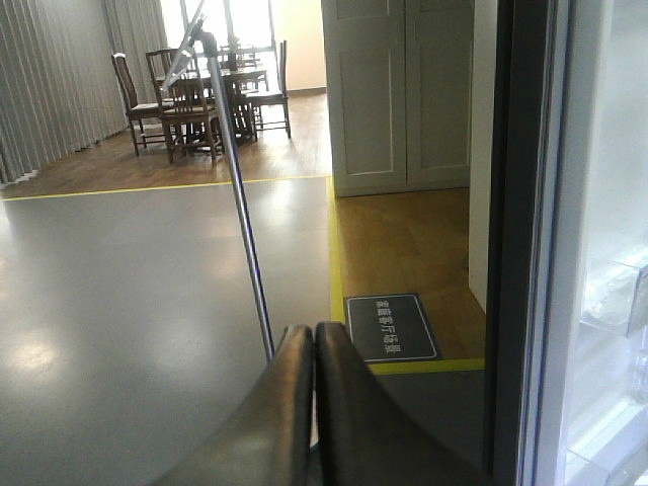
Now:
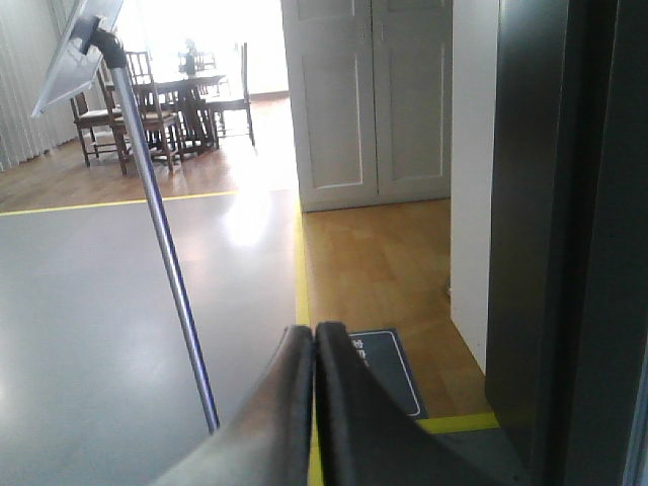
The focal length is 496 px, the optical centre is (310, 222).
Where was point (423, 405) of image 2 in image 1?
[439, 350]
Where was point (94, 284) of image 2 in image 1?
[152, 252]
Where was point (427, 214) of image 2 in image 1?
[452, 200]
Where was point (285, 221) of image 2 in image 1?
[319, 204]
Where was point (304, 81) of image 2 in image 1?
[341, 76]
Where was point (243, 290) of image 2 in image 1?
[283, 260]
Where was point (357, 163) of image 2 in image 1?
[388, 152]
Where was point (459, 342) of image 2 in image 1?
[473, 305]
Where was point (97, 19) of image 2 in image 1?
[201, 21]
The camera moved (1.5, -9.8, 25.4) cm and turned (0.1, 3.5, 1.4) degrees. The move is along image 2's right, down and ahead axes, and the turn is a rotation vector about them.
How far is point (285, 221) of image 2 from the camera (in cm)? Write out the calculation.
Same point in image 1: (319, 204)
Lens distortion: small
Corrected for the turn = (319, 204) rotated by (-0.1, -3.5, -1.4) degrees = (288, 205)
Parallax in y = 205 - 221 = -16 px
Pixels from centre = 205 - 222 = -17 px
Depth = (focal length × move down - pixels from centre × move ahead) / parallax = (496 × (-9.8) - (-17) × 25.4) / (-16) = (-4860.8 - (-431.8)) / (-16) = -4429 / (-16) = 276.8 cm
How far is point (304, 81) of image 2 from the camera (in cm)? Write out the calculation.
Same point in image 1: (341, 76)
Lens distortion: small
Corrected for the turn = (341, 76) rotated by (-0.1, -3.5, -1.4) degrees = (307, 77)
Parallax in y = 77 - 81 = -4 px, too small to triangulate
Depth by eye ≈ 268.0 cm
